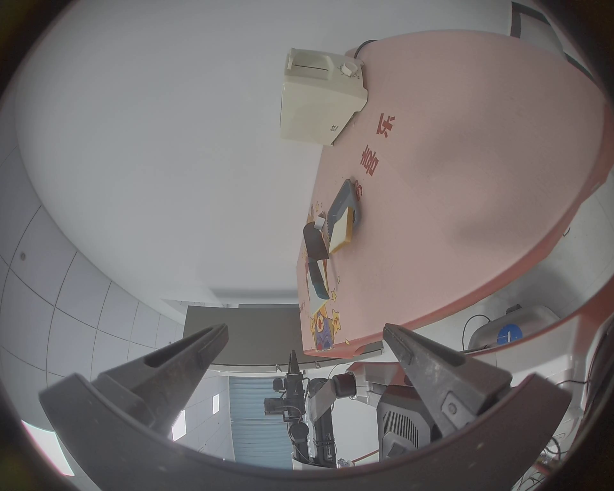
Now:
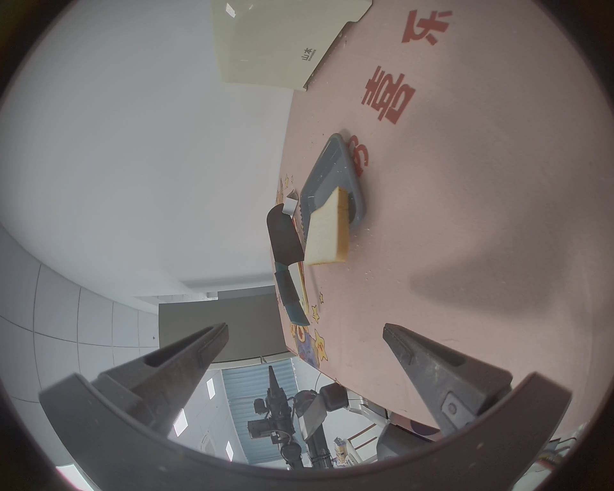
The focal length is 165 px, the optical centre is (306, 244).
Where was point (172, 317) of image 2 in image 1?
[196, 319]
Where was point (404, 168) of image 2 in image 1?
[376, 196]
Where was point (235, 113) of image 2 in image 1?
[282, 155]
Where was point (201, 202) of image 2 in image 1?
[246, 218]
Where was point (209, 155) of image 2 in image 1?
[258, 183]
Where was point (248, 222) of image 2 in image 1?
[280, 239]
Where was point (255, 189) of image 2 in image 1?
[289, 212]
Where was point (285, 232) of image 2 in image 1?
[314, 240]
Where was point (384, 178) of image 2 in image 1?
[368, 201]
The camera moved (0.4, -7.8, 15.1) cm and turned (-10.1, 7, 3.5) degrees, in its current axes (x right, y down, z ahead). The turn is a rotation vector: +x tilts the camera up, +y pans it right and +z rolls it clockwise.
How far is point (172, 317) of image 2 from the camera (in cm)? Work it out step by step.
Same point in image 1: (196, 319)
Lens distortion: too large to triangulate
Depth: about 98.3 cm
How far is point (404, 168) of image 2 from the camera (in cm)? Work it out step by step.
Same point in image 1: (376, 196)
Lens distortion: too large to triangulate
Depth: about 11.3 cm
